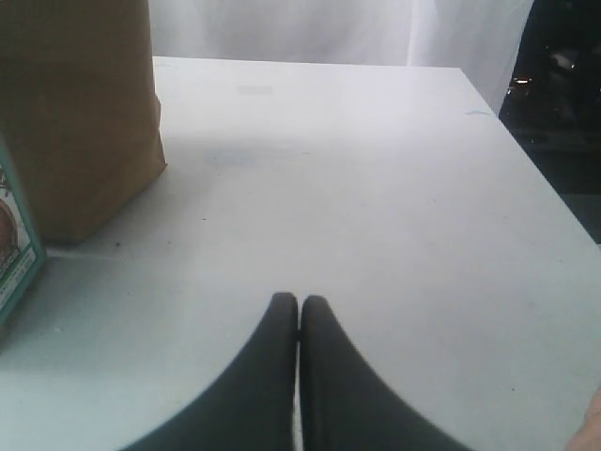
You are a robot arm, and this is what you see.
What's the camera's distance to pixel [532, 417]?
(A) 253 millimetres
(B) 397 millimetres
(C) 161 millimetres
A
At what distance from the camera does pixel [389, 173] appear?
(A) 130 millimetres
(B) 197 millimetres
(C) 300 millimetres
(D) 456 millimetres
D
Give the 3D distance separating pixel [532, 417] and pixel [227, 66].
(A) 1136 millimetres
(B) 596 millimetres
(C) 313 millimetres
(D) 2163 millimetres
B
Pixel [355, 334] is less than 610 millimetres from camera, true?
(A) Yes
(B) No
A
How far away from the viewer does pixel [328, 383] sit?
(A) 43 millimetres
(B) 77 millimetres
B
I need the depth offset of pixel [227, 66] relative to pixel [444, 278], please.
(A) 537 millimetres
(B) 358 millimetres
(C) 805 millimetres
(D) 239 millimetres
B
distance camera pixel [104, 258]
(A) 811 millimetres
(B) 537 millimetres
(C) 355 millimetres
C
